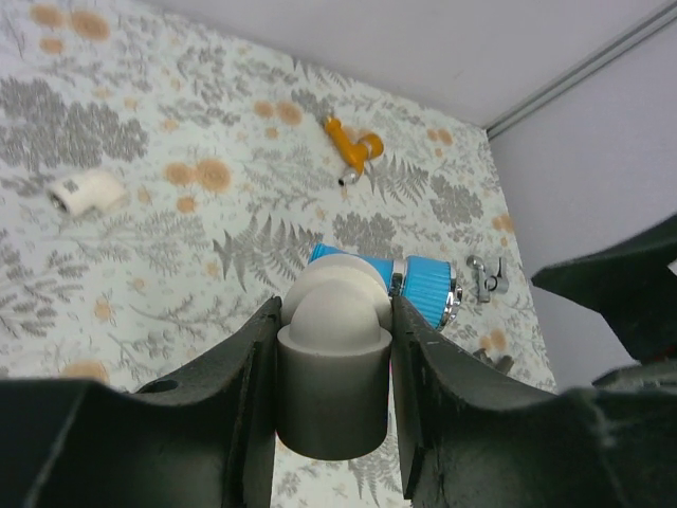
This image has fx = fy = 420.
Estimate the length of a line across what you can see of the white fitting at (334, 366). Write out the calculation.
Actual size ≈ 6.4 cm
Endpoints: (334, 255), (334, 459)
Apparent size = 459 - 255 = 204 px
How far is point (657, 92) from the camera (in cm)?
70.9
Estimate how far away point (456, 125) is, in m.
0.867
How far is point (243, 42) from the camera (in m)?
0.607
